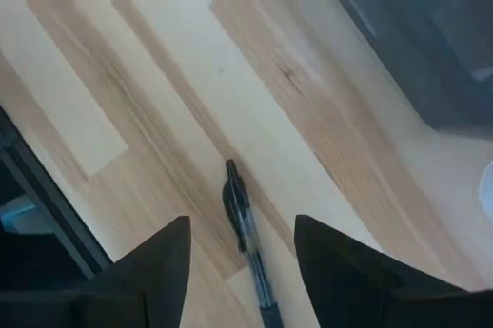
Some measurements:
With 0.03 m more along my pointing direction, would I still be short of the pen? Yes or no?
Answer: yes
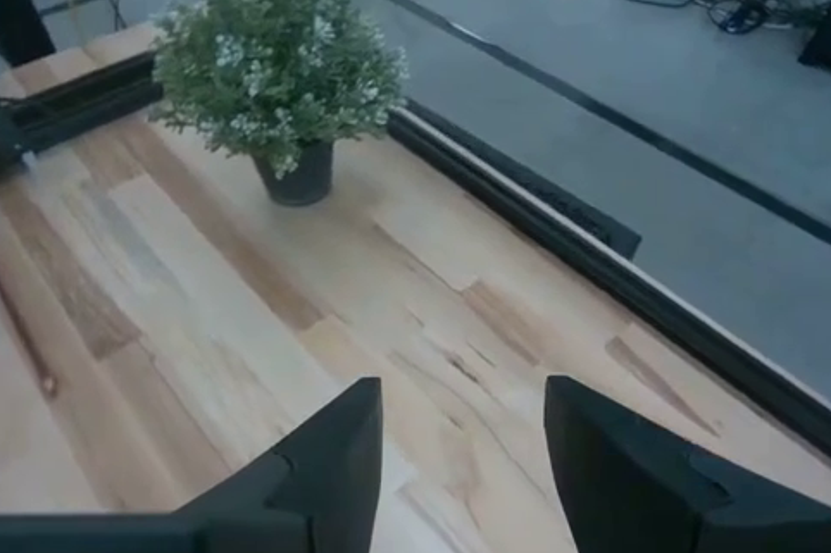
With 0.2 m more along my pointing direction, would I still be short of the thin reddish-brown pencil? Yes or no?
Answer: yes
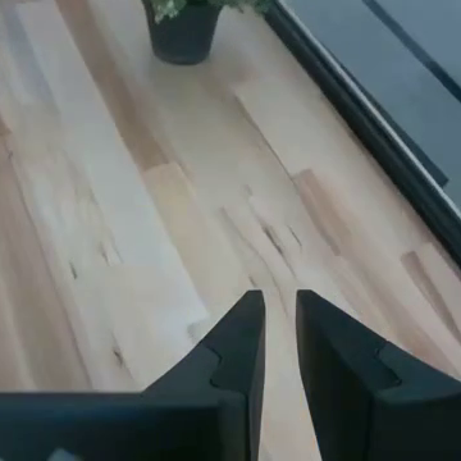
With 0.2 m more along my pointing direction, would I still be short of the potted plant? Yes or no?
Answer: yes
